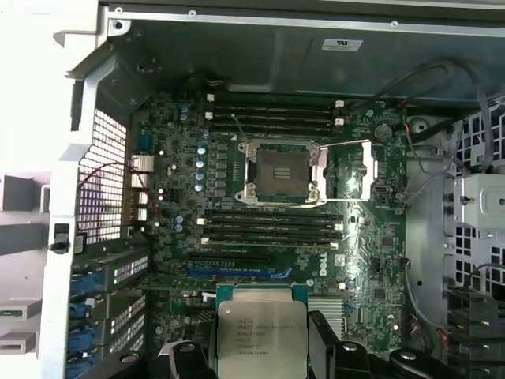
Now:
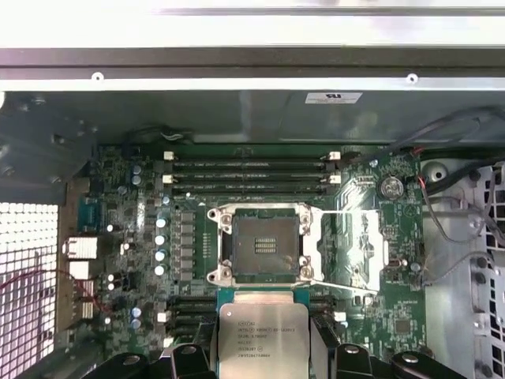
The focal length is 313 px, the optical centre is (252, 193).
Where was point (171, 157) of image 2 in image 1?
[212, 99]
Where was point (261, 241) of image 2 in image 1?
[279, 169]
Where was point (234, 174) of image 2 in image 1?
[259, 117]
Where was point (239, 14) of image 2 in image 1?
out of view
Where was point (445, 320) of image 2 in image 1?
[421, 241]
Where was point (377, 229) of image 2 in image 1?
[369, 153]
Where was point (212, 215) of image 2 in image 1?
[241, 147]
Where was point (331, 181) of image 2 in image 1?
[336, 123]
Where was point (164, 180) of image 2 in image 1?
[207, 116]
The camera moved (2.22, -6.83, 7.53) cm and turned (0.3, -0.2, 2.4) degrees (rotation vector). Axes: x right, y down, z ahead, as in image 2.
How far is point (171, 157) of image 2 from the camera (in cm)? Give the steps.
In image 1: (212, 99)
Lens distortion: small
Without the rotation = (212, 99) rotated by (-0.3, 0.2, -2.4) degrees = (209, 103)
Disparity in y = 103 − 157 = -54 px
Pixels from centre = 103 − 193 = -90 px
Depth = (focal length × move down − pixels from centre × move ahead) / disparity = (313 × (-6.83) − (-90) × 7.53) / (-54) = (-2137.79 − (-677.7)) / (-54) = -1460.09 / (-54) = 27.0 cm
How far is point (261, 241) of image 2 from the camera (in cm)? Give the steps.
In image 1: (279, 169)
Lens distortion: small
Without the rotation = (279, 169) rotated by (-0.3, 0.2, -2.4) degrees = (279, 170)
Disparity in y = 170 − 241 = -71 px
Pixels from centre = 170 − 193 = -23 px
Depth = (focal length × move down − pixels from centre × move ahead) / disparity = (313 × (-6.83) − (-23) × 7.53) / (-71) = (-2137.79 − (-173.19)) / (-71) = -1964.6 / (-71) = 27.7 cm
